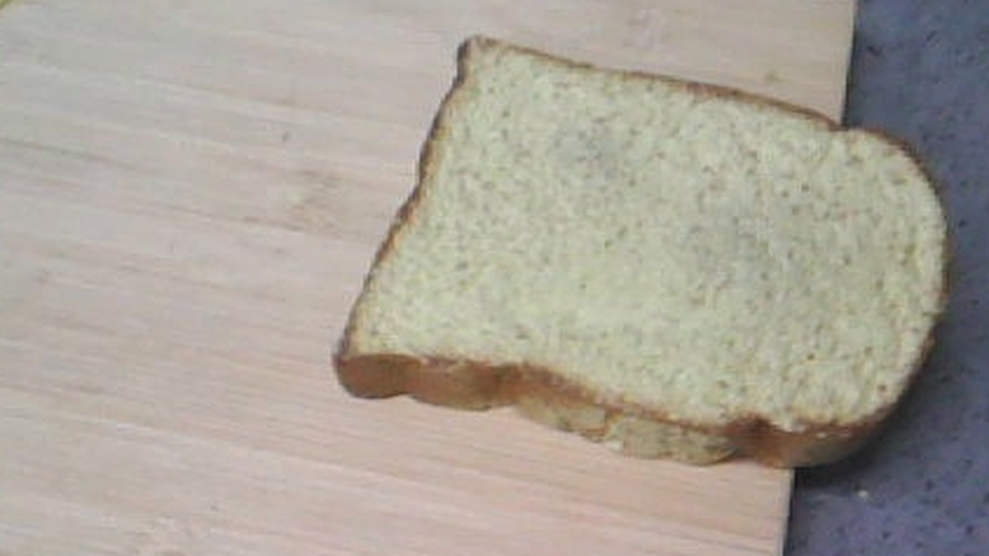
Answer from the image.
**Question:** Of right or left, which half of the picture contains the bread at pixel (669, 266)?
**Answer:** right

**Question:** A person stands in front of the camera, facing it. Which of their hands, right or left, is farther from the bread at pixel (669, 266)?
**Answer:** right

